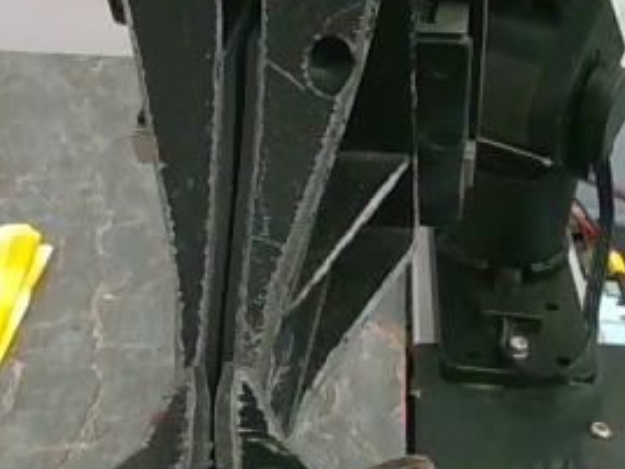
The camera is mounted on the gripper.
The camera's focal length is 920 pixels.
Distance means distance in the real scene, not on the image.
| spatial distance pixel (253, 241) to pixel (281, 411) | 35 mm. |
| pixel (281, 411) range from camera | 168 mm. |
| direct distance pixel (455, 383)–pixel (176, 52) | 296 mm. |
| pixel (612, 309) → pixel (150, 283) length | 235 mm. |
